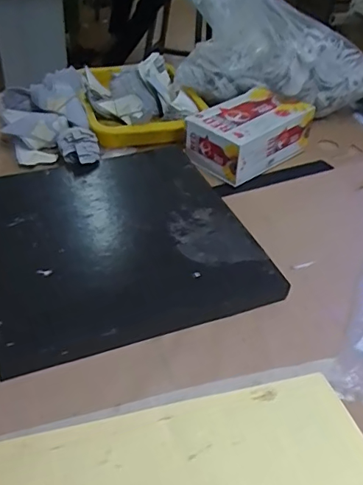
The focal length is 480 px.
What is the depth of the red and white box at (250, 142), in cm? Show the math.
Edges: (191, 161), (314, 107)
Real size ≈ 20.2 cm
Size in pixels = sqrt((314 - 191)^2 + (161 - 107)^2) = 134 px
Depth = focal length * real size / size in pixels = 480 * 20.2 / 134 = 72.4 cm
